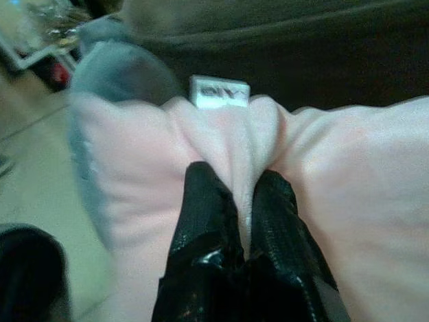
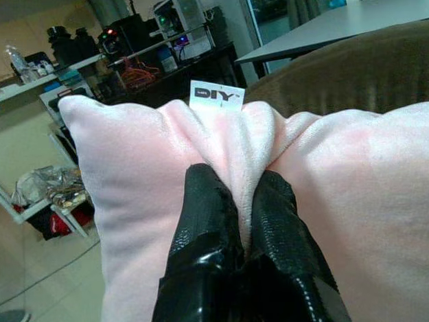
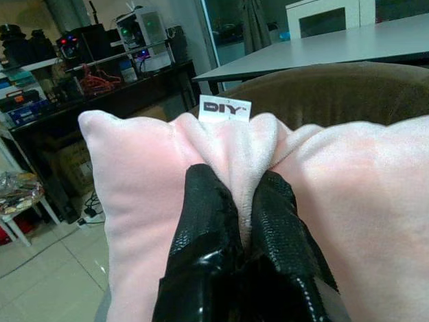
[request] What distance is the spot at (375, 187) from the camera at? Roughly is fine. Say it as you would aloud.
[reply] Ten centimetres
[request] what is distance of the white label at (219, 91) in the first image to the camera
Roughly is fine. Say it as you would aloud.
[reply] Sixteen centimetres
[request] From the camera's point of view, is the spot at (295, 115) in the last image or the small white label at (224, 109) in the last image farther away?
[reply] The spot at (295, 115) in the last image
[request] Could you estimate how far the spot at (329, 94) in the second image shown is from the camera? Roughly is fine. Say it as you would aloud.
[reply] Sixty-five centimetres
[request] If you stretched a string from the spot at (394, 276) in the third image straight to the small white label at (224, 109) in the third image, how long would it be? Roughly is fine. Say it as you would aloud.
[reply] Nine centimetres
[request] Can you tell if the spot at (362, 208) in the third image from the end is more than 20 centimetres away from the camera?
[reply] Nope
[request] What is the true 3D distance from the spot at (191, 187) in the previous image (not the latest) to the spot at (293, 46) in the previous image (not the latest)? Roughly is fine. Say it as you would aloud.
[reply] Ninety-seven centimetres
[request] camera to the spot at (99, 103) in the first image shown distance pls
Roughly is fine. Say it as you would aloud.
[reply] Fourteen centimetres
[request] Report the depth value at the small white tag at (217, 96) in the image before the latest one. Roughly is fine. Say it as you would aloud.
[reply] Thirteen centimetres
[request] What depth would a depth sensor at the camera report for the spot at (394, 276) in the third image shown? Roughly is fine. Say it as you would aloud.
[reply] Nine centimetres
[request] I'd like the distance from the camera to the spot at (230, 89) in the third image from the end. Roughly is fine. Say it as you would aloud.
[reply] Seventeen centimetres
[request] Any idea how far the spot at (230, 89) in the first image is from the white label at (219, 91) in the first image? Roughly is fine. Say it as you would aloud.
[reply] One centimetre
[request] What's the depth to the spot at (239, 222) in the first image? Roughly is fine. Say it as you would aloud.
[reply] Seven centimetres
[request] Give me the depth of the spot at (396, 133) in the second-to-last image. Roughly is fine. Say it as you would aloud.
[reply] Eleven centimetres
